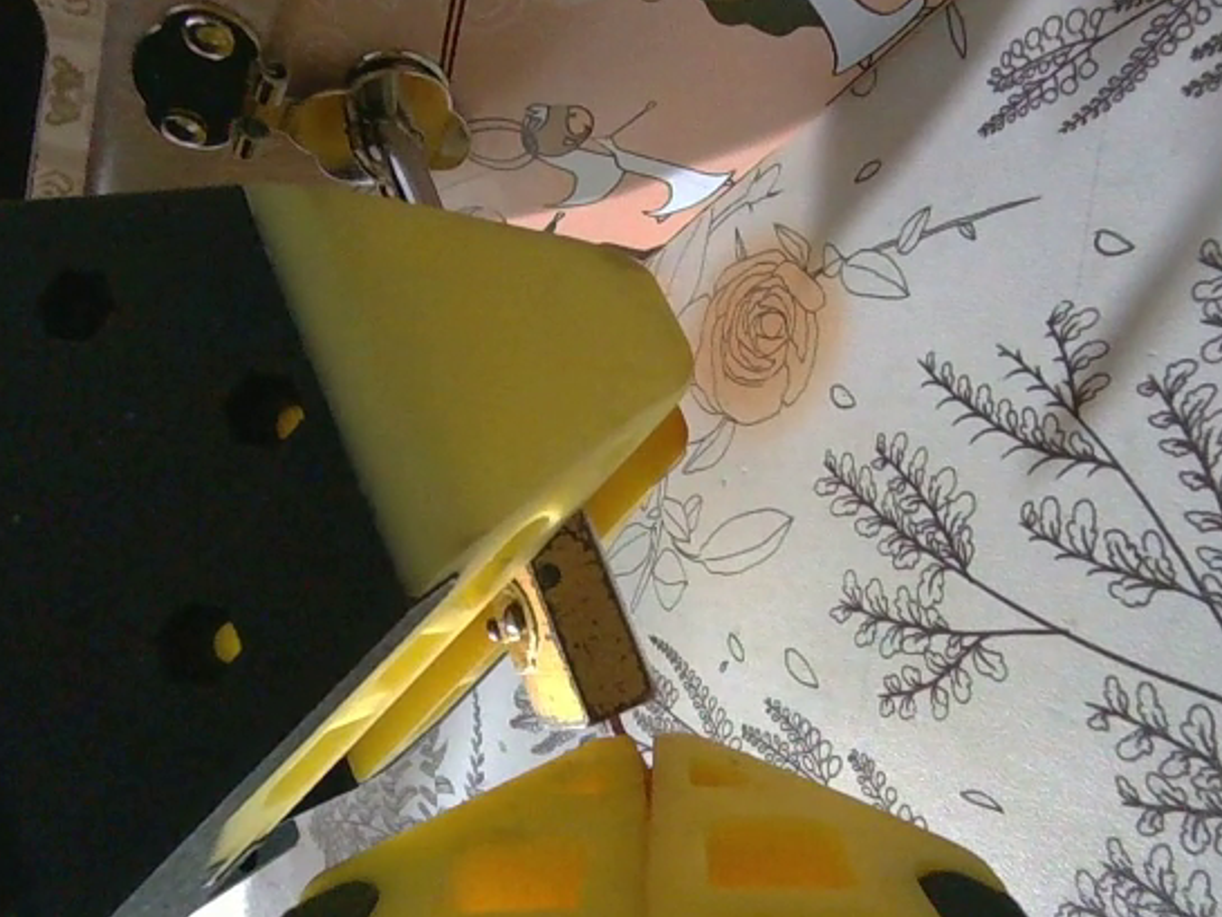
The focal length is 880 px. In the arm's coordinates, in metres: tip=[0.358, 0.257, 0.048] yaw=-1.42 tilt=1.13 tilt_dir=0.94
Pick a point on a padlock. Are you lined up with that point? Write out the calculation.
Padlock: pixel (586, 631)
Spot straight below the gripper: (645, 779)
Error right in the picture ≈ 0.007 m (as if seen from straight overhead; perspective puts the point's pixel left of the landing spot)
Error up in the picture ≈ 0.015 m
Picture right, in the arm's axes = (cos(yaw), sin(yaw)) = (cos(-1.42), sin(-1.42)) = (0.150, -0.989)
Picture up, in the arm's axes = (-sin(yaw), cos(yaw)) = (0.989, 0.150)
Move = error right × picture right + error up × picture up = 0.007 × (0.150, -0.989) + 0.015 × (0.989, 0.150) = (0.016, -0.005) m
New position = tip + move = (0.358, 0.257) + (0.016, -0.005) = (0.374, 0.252) m
Length of the move = √(0.016² + (-0.005)²) = 0.017 m
Lined up (within 0.02 m)? 0.017 < 0.02, so yes
